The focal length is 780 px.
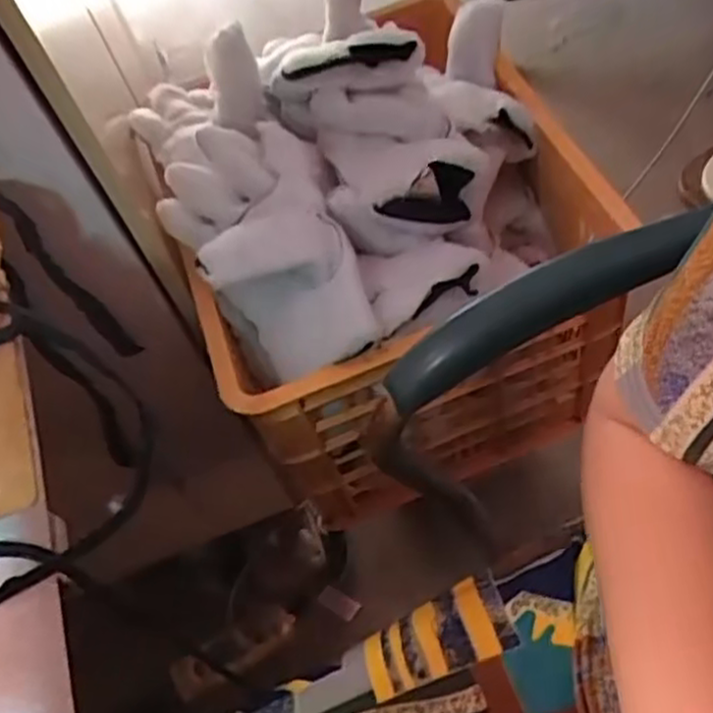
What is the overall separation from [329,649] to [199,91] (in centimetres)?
71.3

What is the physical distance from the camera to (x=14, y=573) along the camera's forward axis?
363 millimetres

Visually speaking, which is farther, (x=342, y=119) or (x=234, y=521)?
(x=234, y=521)

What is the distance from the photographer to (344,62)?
660 millimetres

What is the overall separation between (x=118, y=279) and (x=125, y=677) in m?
0.601

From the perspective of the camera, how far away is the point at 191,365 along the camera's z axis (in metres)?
0.733

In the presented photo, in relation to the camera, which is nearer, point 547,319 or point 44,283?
point 547,319

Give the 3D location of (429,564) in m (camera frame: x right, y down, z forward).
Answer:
(0.101, 0.286, 1.059)

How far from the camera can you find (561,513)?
1.067 metres

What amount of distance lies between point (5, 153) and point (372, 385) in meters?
0.323

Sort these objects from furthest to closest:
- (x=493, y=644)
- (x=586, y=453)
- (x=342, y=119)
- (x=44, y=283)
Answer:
(x=342, y=119) > (x=44, y=283) > (x=493, y=644) > (x=586, y=453)

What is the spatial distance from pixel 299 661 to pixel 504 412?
0.481 metres

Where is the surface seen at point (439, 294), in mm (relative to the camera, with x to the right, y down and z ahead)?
(68, -50, 632)

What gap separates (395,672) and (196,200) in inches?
16.42

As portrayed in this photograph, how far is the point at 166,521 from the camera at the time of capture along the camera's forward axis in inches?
40.15

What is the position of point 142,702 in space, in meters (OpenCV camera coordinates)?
(-0.271, 0.440, 0.986)

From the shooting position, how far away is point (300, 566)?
1057 millimetres

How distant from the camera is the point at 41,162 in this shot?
546 millimetres

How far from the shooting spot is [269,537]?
110.7cm

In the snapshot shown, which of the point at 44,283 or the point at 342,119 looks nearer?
the point at 44,283

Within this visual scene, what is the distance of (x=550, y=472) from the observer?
1027 mm

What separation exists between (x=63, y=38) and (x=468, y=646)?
0.765 metres

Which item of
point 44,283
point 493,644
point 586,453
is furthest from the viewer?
point 44,283
